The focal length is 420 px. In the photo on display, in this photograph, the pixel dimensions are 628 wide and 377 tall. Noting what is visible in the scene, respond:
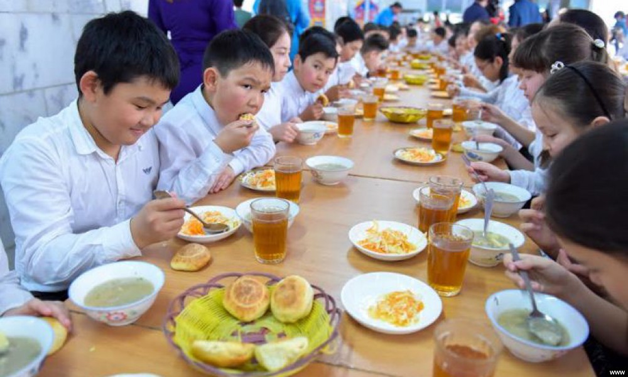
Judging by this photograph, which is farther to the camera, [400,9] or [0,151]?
[400,9]

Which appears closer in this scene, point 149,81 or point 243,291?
point 243,291

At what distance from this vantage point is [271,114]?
9.66 feet

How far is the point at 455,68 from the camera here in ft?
22.2

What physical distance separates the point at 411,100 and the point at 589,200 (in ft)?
11.4

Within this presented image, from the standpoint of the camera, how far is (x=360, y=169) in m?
2.10

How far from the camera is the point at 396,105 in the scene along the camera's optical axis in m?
3.83

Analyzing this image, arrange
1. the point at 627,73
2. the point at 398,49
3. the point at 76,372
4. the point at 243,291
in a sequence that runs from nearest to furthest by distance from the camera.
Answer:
the point at 76,372
the point at 243,291
the point at 627,73
the point at 398,49

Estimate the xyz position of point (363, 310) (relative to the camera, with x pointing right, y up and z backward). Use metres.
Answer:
(0.12, -0.30, -1.03)

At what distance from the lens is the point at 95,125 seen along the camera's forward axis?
1.50 m

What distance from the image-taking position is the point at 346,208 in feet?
5.35

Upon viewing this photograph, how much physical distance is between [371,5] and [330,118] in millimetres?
12922

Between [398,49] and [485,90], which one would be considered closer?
[485,90]

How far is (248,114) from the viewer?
208 cm

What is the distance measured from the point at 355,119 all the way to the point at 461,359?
8.62 ft

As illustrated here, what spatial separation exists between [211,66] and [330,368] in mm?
1711

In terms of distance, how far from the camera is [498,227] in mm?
1442

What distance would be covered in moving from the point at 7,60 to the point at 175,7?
1.31m

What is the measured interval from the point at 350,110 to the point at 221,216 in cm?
144

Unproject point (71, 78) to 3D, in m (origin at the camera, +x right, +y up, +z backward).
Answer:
(-1.59, 0.72, -2.77)

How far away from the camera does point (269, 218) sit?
1.21 m

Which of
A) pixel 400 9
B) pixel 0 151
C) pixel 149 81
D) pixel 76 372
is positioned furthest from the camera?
pixel 400 9

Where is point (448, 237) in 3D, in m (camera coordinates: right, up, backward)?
(0.37, -0.13, -1.16)
